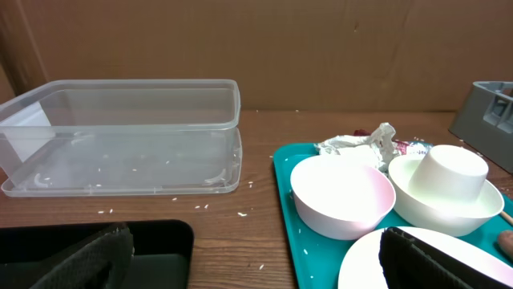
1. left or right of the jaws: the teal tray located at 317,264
right
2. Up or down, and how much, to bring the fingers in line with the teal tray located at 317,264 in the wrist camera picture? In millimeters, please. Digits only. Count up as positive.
-155
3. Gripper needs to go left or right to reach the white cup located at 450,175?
right
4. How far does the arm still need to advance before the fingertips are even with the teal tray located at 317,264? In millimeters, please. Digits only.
115
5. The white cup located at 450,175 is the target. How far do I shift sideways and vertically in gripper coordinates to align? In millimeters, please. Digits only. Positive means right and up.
[206, -78]
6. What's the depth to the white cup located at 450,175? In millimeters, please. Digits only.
275
